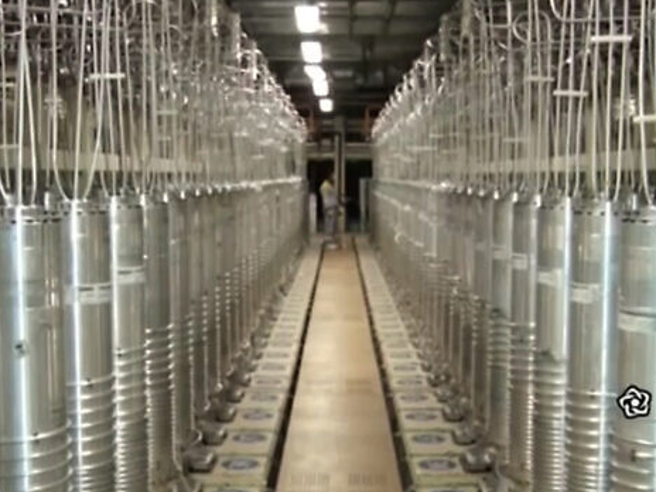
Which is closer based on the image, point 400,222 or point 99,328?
point 99,328

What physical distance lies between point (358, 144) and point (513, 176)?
62.6ft

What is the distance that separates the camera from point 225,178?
7.48 meters

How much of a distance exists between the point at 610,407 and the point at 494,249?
72.5 inches

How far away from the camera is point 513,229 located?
14.3 ft

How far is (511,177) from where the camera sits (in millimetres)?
5251

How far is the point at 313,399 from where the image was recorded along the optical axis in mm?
7431

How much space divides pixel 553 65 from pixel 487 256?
3.21 feet

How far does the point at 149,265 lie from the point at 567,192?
1.66 metres

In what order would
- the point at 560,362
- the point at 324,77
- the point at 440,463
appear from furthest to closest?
1. the point at 324,77
2. the point at 440,463
3. the point at 560,362

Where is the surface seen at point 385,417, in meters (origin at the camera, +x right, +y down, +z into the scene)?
(0.38, 1.15, 6.90)

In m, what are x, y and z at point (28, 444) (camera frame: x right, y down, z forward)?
(-0.80, 0.53, 2.76)

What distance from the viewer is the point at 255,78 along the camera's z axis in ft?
30.4

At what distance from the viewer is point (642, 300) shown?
8.90 feet

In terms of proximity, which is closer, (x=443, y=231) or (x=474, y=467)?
(x=474, y=467)

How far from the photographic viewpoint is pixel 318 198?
81.7 feet

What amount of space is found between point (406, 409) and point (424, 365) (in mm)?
1401

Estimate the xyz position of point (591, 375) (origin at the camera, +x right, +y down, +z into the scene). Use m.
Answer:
(0.80, 0.39, 3.10)

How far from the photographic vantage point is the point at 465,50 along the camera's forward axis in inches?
267

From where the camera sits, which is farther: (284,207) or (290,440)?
(284,207)

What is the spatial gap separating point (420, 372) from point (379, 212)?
31.4 ft

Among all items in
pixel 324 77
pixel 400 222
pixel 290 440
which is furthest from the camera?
pixel 324 77

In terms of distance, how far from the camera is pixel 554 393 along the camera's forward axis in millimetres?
3771
